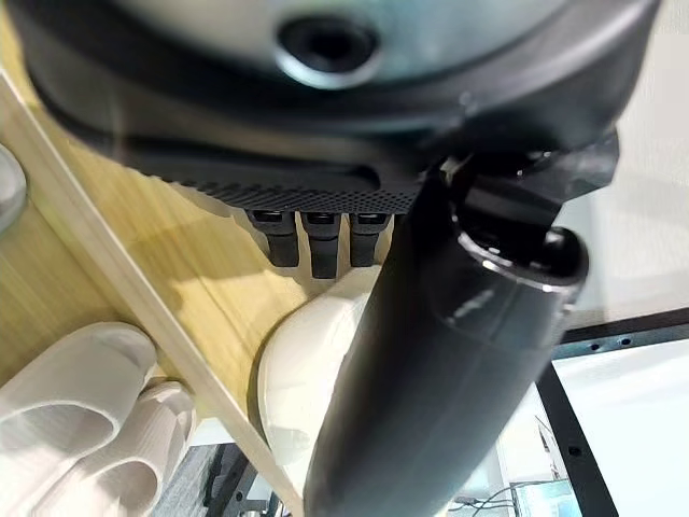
<question>Give the depth of the spot at (x=637, y=347) relative to the camera.
A) 58.5 centimetres
B) 20.9 centimetres
C) 29.4 centimetres
D) 41.5 centimetres</question>
<answer>D) 41.5 centimetres</answer>
<question>closer to camera: the spot at (x=327, y=436) or the spot at (x=266, y=164)?
A) the spot at (x=327, y=436)
B) the spot at (x=266, y=164)</question>
<answer>B) the spot at (x=266, y=164)</answer>
<question>please estimate depth for the spot at (x=218, y=183)
A) 6.8 centimetres
B) 0.7 centimetres
C) 1.5 centimetres
D) 3.2 centimetres</question>
<answer>A) 6.8 centimetres</answer>
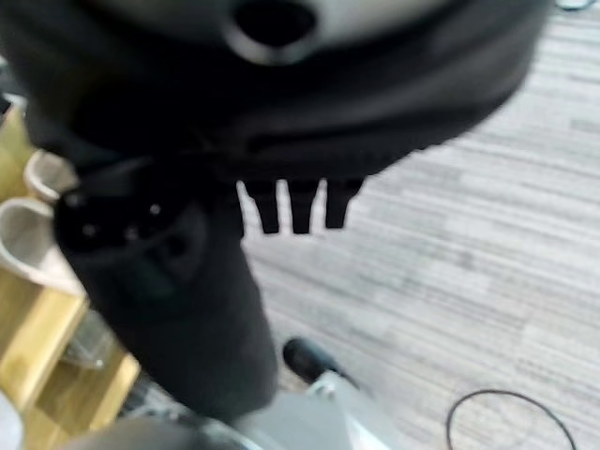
<question>Give the depth of the spot at (x=586, y=61) relative to the camera.
A) 60.2 centimetres
B) 86.2 centimetres</question>
<answer>A) 60.2 centimetres</answer>
<question>closer to camera: the spot at (x=216, y=417) or the spot at (x=307, y=367)?
A) the spot at (x=307, y=367)
B) the spot at (x=216, y=417)</question>
<answer>B) the spot at (x=216, y=417)</answer>
<question>please estimate depth for the spot at (x=122, y=264)
A) 6.3 centimetres
B) 3.3 centimetres
C) 0.9 centimetres
D) 1.7 centimetres</question>
<answer>A) 6.3 centimetres</answer>
